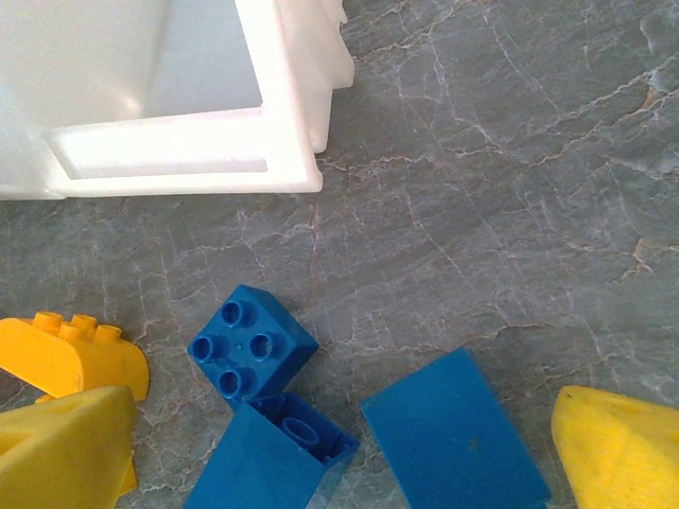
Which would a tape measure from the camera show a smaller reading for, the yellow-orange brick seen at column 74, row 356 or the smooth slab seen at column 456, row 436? The smooth slab.
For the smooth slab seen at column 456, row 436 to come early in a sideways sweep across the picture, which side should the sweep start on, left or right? Right.
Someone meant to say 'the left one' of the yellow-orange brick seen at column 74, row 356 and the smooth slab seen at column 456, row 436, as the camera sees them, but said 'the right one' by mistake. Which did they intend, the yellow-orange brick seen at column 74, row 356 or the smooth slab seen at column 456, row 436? The yellow-orange brick.
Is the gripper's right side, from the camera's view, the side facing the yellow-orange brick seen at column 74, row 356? No.
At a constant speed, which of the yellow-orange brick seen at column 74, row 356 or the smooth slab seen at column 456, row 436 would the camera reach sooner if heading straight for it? The smooth slab.
